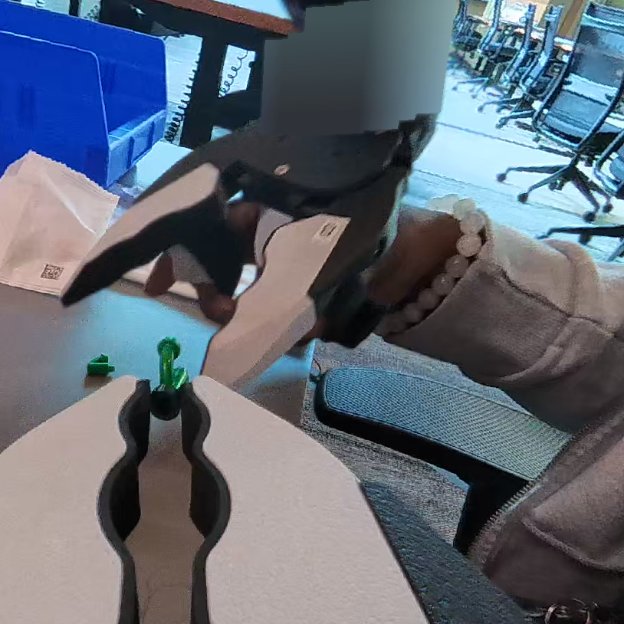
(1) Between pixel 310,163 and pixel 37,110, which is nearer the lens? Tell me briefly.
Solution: Pixel 310,163 is closest.
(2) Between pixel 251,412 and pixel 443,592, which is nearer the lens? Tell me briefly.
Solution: Pixel 443,592 is closest.
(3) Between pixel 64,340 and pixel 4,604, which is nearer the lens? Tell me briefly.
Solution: Pixel 4,604 is closest.
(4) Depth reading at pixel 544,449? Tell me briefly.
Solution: Close to 0.478 m.
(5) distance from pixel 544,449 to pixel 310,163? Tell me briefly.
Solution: Roughly 0.303 m.
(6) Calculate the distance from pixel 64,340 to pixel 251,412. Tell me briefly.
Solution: Looks like 0.221 m.
